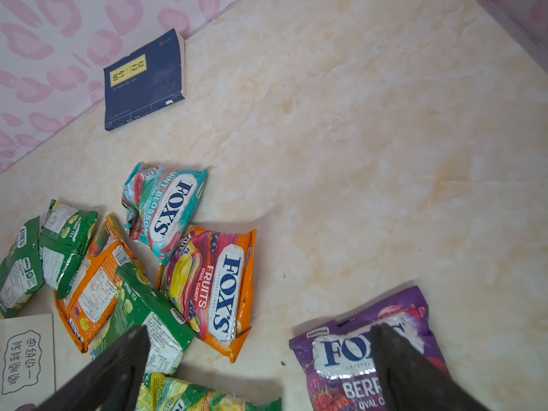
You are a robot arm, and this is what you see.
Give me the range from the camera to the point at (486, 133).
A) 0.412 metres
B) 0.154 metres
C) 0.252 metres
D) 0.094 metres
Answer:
C) 0.252 metres
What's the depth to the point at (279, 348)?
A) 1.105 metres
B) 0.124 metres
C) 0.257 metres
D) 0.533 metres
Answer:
C) 0.257 metres
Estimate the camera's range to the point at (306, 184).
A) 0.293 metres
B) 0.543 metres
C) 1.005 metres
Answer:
A) 0.293 metres
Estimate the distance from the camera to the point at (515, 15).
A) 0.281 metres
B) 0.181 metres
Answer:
A) 0.281 metres
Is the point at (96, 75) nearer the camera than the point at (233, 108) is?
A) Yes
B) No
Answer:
B) No
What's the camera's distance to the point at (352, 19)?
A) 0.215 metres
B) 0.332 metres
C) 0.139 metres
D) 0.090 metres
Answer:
B) 0.332 metres
